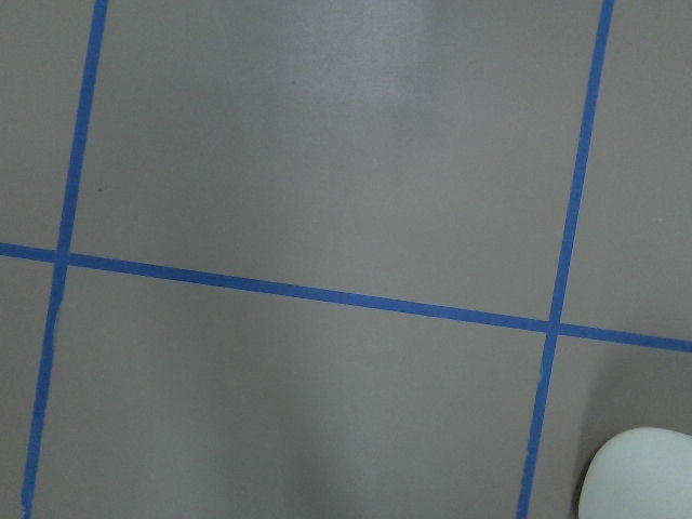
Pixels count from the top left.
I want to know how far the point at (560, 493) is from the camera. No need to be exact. About 425 mm
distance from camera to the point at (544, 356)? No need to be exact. About 420 mm
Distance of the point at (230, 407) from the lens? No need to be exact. About 402 mm
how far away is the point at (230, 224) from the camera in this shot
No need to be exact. About 398 mm
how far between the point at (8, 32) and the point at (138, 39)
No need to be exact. About 99 mm
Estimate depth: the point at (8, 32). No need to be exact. About 381 mm
